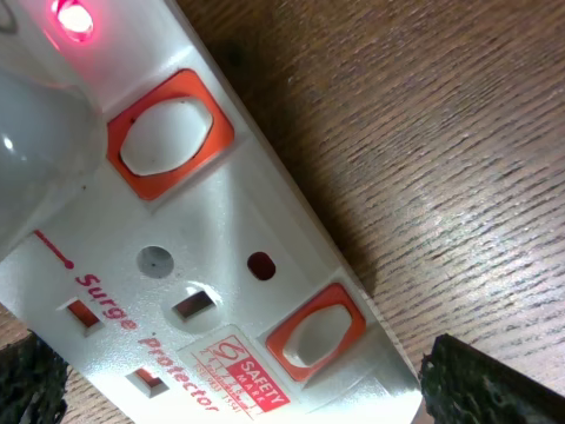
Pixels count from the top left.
Reaching the orange switch located at column 325, row 328 means the fingers travel 1.7cm to the right, 1.1cm up and 0.4cm back.
